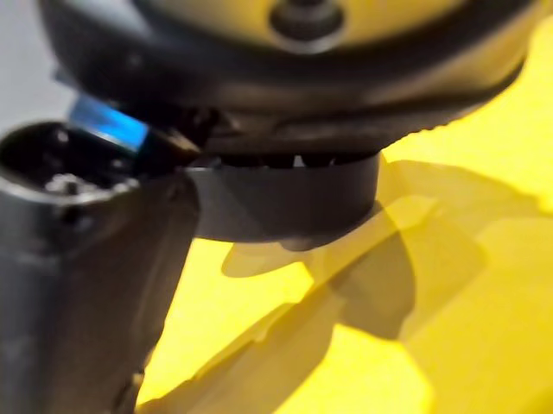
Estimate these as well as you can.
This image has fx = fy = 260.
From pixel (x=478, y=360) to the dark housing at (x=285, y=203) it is 3.6 in.
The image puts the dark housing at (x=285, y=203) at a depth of 4.2 in.
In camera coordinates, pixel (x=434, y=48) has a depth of 1.8 in.
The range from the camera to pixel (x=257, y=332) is 5.1 in.
